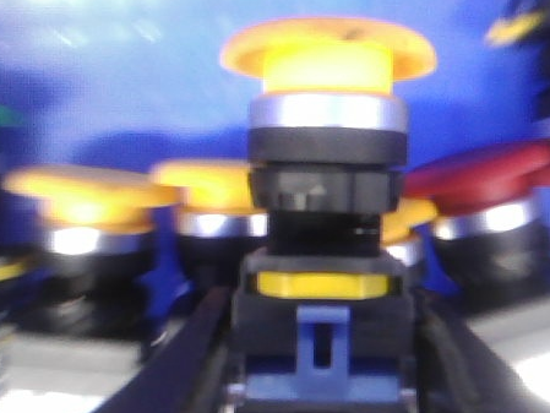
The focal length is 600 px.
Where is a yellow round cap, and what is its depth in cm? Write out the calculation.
Pixel: (359, 55)
Opposite edges: (222, 54), (435, 56)
Size in the image = sqrt((435 - 222)**2 + (56 - 54)**2) = 213 px
Real size ~ 3.7 cm
Distance = focal length * real size / size in the image = 600 * 3.7 / 213 = 10.4 cm
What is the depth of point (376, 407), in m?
0.094
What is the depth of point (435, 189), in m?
0.148
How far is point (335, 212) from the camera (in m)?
0.103
